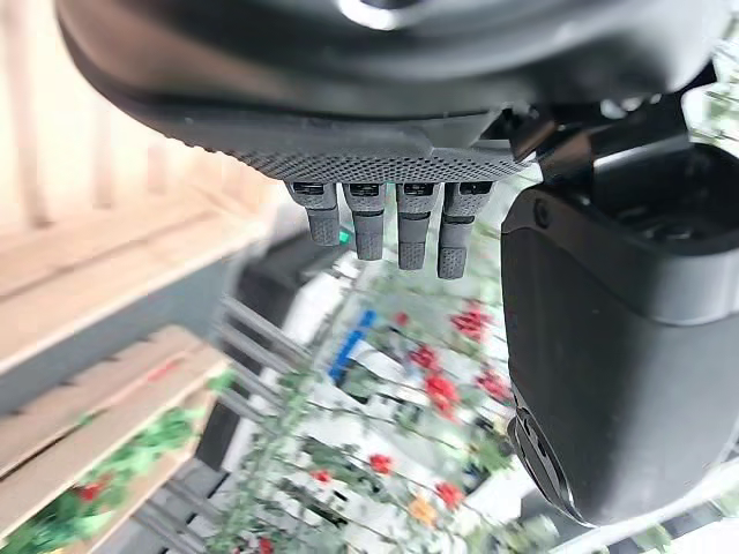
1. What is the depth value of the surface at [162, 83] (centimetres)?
5 centimetres
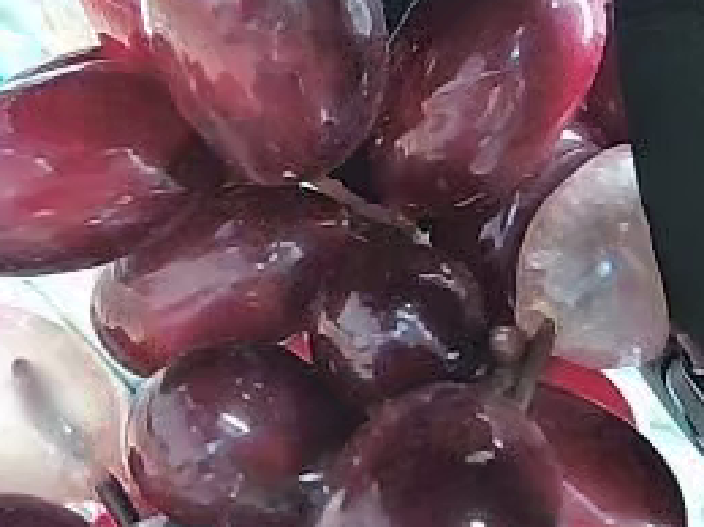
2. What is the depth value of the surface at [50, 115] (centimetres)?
8 centimetres
